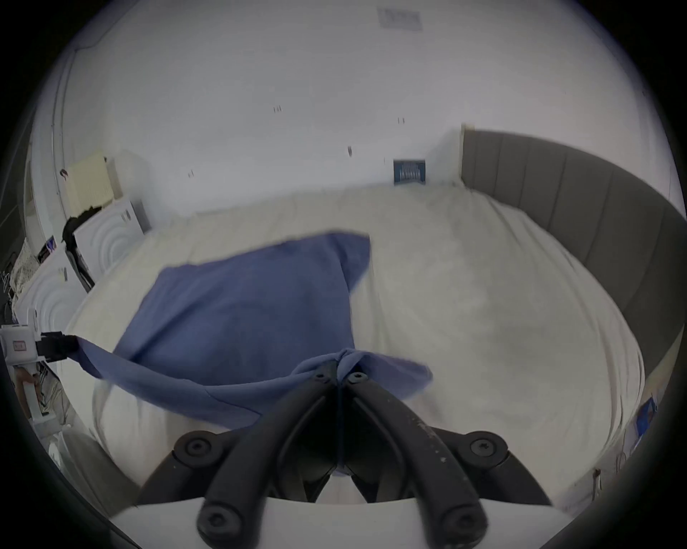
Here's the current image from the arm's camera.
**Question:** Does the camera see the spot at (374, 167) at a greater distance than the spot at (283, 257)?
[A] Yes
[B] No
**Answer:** A

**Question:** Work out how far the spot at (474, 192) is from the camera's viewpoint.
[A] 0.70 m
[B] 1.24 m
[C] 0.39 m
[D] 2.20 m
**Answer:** A

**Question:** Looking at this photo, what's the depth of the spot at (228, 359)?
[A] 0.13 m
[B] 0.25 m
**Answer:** B

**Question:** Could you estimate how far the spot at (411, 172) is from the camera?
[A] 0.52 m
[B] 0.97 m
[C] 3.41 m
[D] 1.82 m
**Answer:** B

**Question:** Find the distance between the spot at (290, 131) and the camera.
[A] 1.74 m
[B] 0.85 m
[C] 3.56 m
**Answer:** B

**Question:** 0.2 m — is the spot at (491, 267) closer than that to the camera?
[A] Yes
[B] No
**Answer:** B

